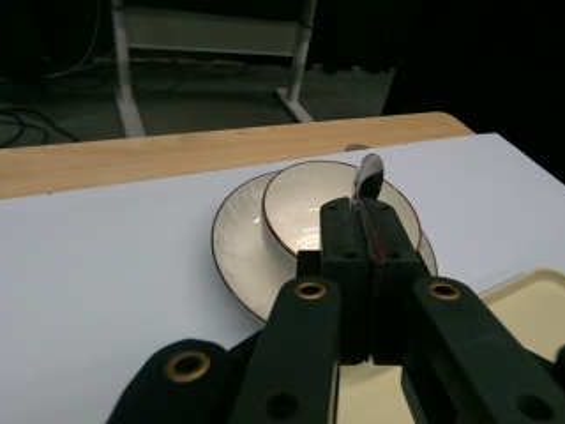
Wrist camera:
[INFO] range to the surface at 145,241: 31.3 centimetres.
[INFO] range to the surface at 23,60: 145.3 centimetres.
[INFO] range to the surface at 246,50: 172.6 centimetres.
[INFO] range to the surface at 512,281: 32.3 centimetres.
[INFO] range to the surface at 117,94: 169.7 centimetres.
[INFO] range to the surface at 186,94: 178.6 centimetres.
